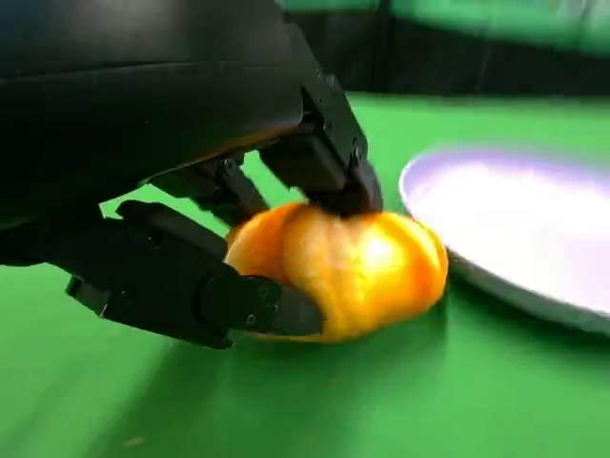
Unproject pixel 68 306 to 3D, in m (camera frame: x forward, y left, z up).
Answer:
(0.188, 0.122, -0.039)

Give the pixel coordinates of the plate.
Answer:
[519, 235]

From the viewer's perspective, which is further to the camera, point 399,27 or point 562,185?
point 399,27

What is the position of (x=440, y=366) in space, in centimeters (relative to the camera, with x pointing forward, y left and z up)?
(15.7, -5.5, -5.8)

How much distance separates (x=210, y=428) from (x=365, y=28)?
36.23 inches

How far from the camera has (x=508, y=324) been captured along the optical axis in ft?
0.575

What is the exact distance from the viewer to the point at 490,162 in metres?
0.298

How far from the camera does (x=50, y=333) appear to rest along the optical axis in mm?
174

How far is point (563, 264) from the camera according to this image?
8.40 inches

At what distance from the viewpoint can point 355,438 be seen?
133 millimetres

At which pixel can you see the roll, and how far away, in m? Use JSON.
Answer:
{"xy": [344, 269], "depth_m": 0.132}

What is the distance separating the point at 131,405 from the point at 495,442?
0.444 feet

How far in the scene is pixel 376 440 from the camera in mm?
132

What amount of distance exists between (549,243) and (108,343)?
0.251m

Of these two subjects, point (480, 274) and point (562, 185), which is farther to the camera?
point (562, 185)

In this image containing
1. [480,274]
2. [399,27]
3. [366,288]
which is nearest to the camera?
[366,288]

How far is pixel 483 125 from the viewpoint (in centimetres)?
41.0

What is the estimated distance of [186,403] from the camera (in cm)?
14.5
